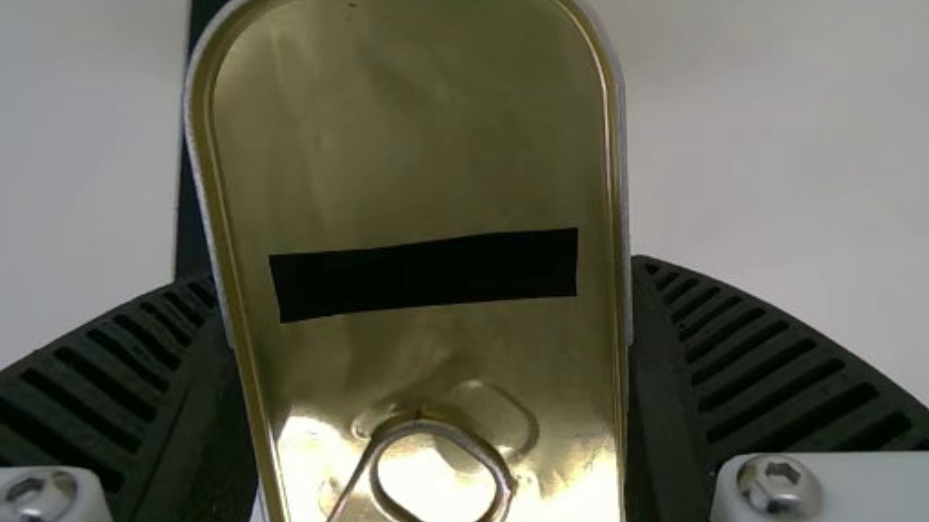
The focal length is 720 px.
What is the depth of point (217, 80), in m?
0.090
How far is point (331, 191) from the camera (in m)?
0.094
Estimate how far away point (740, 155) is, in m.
0.207
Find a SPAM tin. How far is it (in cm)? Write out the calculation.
Position in the image: (406, 137)
Edge pixels: (225, 317), (629, 291)
Apparent size = sqrt((629 - 225)**2 + (317 - 291)**2) = 405 px
Real size ~ 5.5 cm
Depth = focal length * real size / apparent size = 720 * 5.5 / 405 = 9.8 cm
